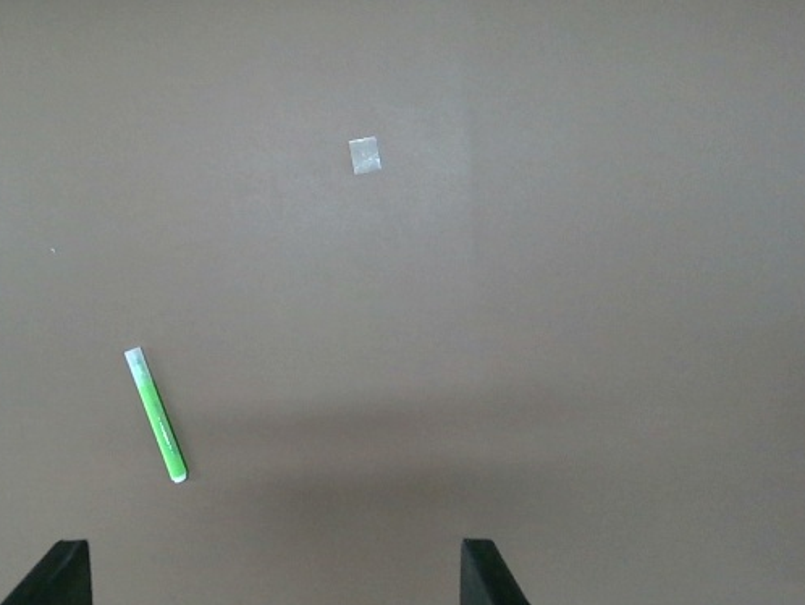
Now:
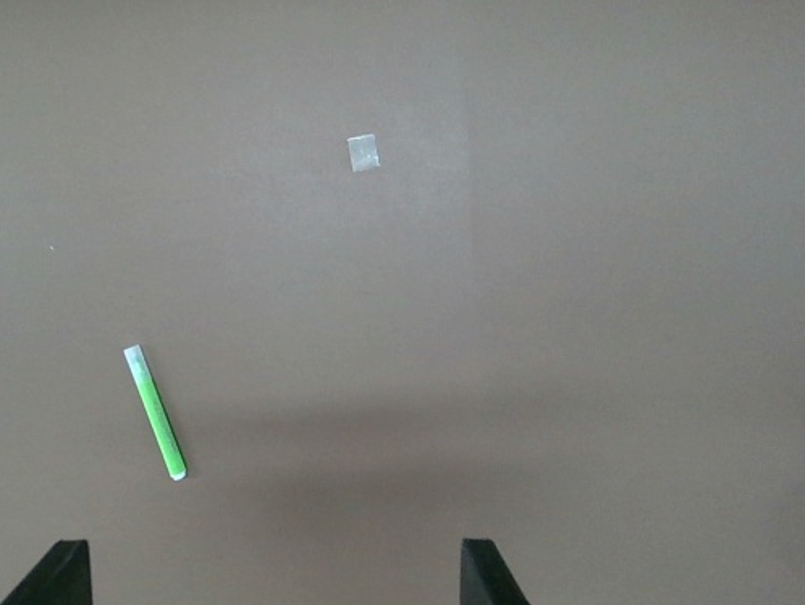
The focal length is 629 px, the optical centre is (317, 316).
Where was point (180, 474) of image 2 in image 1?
[180, 477]
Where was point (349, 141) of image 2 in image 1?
[351, 144]
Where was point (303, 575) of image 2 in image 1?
[303, 577]
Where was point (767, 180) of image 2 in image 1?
[768, 183]
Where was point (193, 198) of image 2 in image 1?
[194, 200]
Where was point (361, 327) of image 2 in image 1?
[362, 329]
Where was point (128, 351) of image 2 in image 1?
[129, 353]
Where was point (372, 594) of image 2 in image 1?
[373, 596]
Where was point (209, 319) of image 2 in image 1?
[210, 321]
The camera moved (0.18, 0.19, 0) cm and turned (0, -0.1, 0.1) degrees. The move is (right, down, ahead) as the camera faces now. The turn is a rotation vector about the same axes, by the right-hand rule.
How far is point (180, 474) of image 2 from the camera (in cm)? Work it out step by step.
Same point in image 1: (180, 477)
Lens distortion: small
With the camera's turn undone = (180, 477) rotated by (0, 0.1, -0.1) degrees = (181, 477)
Disparity in y = 477 - 474 = 3 px, too small to triangulate
Depth by eye ~ 58.3 cm
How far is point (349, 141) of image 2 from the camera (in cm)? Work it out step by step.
Same point in image 1: (351, 144)
Lens distortion: small
With the camera's turn undone = (351, 144) rotated by (0, 0.1, -0.1) degrees = (352, 144)
Disparity in x = 352 - 349 = 3 px, too small to triangulate
Depth by eye ~ 54.8 cm
